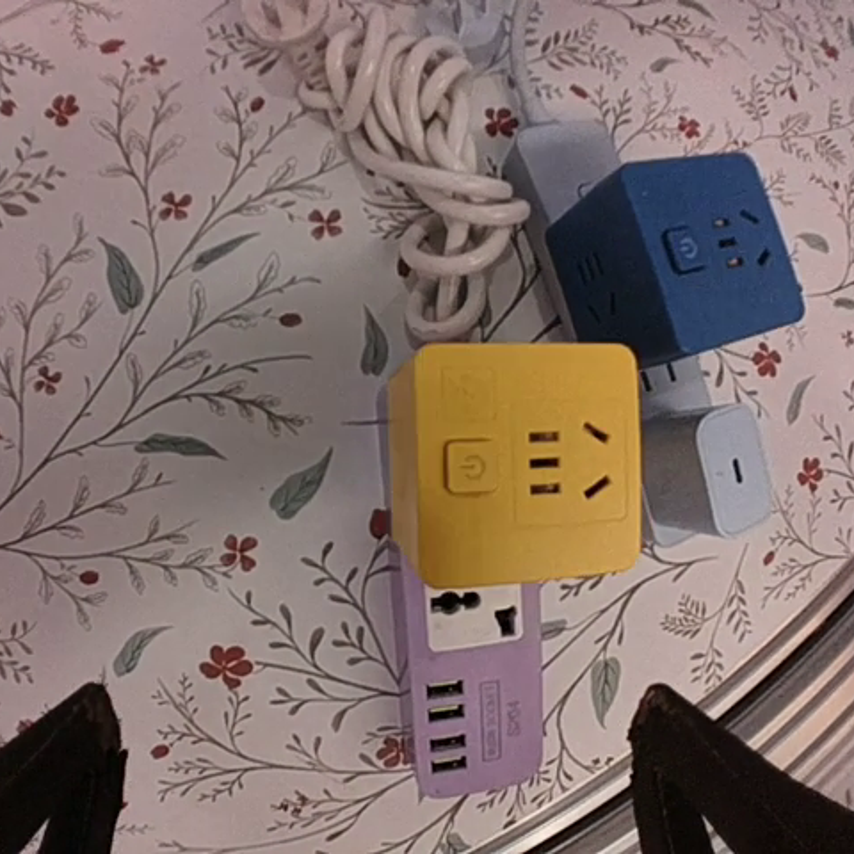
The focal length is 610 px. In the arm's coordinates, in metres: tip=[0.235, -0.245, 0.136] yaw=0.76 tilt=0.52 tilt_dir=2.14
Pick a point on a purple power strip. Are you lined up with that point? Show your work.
Purple power strip: at (472, 701)
Spot straight below the gripper: (338, 582)
Error right in the image ~ 0.045 m
Error up in the image ~ -0.040 m
Image right, in the arm's axes = (cos(yaw), sin(yaw)) = (cos(0.76), sin(0.76)) = (0.725, 0.689)
Image up, in the arm's axes = (-sin(yaw), cos(yaw)) = (-0.689, 0.725)
Move = error right * image right + error up * image up = 0.045 * (0.725, 0.689) + (-0.040) * (-0.689, 0.725) = (0.060, 0.002) m
New position = tip + move = (0.235, -0.245) + (0.060, 0.002) = (0.295, -0.243) m
Distance to move = sqrt(0.060**2 + 0.002**2) = 0.060 m
Lined up (within 0.02 m)? 0.060 >= 0.02, so no
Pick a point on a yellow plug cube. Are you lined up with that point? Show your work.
Yellow plug cube: at (515, 436)
Spot straight below the gripper: (338, 582)
Error right in the image ~ 0.037 m
Error up in the image ~ 0.052 m
Image right, in the arm's axes = (cos(yaw), sin(yaw)) = (cos(0.76), sin(0.76)) = (0.725, 0.689)
Image up, in the arm's axes = (-sin(yaw), cos(yaw)) = (-0.689, 0.725)
Move = error right * image right + error up * image up = 0.037 * (0.725, 0.689) + 0.052 * (-0.689, 0.725) = (-0.009, 0.063) m
New position = tip + move = (0.235, -0.245) + (-0.009, 0.063) = (0.226, -0.182) m
Distance to move = sqrt((-0.009)**2 + 0.063**2) = 0.064 m
Lined up (within 0.02 m)? 0.064 >= 0.02, so no
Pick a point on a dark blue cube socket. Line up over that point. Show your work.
Dark blue cube socket: at (673, 265)
Spot straight below the gripper: (338, 582)
Error right in the image ~ 0.088 m
Error up in the image ~ 0.100 m
Image right, in the arm's axes = (cos(yaw), sin(yaw)) = (cos(0.76), sin(0.76)) = (0.725, 0.689)
Image up, in the arm's axes = (-sin(yaw), cos(yaw)) = (-0.689, 0.725)
Move = error right * image right + error up * image up = 0.088 * (0.725, 0.689) + 0.100 * (-0.689, 0.725) = (-0.005, 0.133) m
New position = tip + move = (0.235, -0.245) + (-0.005, 0.133) = (0.230, -0.112) m
Distance to move = sqrt((-0.005)**2 + 0.133**2) = 0.133 m
Lined up to begin with (within 0.02 m)? 0.133 >= 0.02, so no
